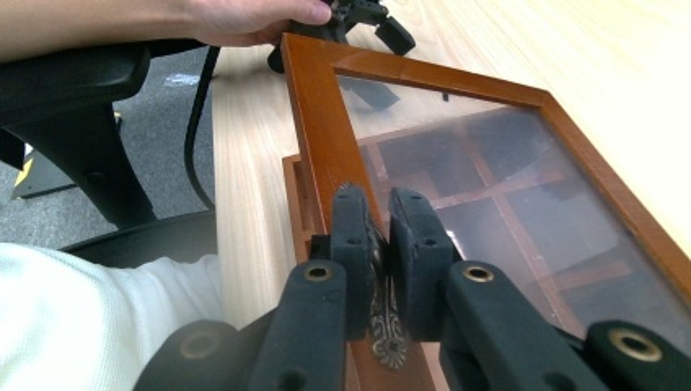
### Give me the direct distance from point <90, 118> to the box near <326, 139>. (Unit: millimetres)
311mm.

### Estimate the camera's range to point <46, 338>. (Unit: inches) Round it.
10in.

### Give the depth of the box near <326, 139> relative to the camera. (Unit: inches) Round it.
7in.

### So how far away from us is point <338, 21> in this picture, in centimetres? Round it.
31cm.

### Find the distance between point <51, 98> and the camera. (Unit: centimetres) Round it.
30cm.

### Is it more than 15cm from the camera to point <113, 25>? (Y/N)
Y.

